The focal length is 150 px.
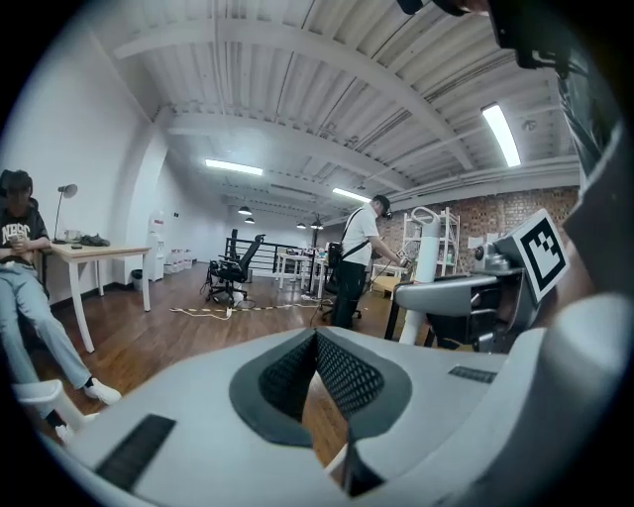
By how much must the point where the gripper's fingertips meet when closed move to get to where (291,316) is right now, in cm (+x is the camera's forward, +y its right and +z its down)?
(295.6, -61.4, 141.6)

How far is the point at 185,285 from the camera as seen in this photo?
3.463m

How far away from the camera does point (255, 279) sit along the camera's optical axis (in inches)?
222.88

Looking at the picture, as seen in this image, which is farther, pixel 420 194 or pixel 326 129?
pixel 420 194

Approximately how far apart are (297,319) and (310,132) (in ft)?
15.632

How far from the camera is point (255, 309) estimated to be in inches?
121.48

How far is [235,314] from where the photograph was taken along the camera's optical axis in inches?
104.27

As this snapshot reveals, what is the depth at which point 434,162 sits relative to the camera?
3837 mm

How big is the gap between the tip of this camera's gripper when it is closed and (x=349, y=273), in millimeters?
2014

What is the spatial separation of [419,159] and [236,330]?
6.499 m

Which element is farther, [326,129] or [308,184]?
[308,184]

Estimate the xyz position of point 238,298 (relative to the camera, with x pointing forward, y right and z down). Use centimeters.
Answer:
(345.8, -207.4, 127.4)

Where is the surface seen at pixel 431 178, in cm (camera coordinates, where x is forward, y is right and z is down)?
(480.2, 438.0, -275.2)

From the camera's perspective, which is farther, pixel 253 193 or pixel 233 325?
pixel 253 193

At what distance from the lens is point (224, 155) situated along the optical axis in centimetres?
470.1

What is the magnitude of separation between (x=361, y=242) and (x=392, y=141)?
3530 mm

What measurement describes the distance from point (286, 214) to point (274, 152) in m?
4.101

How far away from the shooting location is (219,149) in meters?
4.256

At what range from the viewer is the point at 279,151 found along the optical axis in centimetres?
455.4

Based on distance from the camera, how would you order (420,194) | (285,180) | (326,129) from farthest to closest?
(285,180) → (420,194) → (326,129)

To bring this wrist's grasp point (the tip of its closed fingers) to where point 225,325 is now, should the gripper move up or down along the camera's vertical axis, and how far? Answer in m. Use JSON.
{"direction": "down", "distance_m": 1.282}

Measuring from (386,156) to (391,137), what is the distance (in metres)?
0.951

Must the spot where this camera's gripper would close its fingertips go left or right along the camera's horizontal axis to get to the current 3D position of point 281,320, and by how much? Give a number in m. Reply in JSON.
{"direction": "left", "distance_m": 0.773}

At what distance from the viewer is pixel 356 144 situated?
12.656 ft

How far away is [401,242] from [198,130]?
8.065m

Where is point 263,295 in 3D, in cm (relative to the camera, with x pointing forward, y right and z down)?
(402.8, -161.3, 133.8)

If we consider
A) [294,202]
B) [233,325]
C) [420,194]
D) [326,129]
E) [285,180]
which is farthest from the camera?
[294,202]
